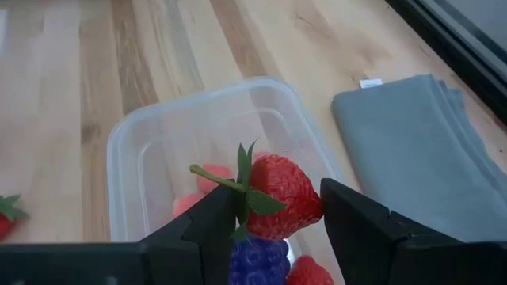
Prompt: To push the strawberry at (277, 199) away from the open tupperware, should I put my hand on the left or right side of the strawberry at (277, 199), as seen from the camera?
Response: Left.

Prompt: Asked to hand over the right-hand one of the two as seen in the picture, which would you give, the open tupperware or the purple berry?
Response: The purple berry.

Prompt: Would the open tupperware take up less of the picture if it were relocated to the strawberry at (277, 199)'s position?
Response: No.

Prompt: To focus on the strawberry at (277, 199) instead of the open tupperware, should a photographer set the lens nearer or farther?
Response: Nearer.

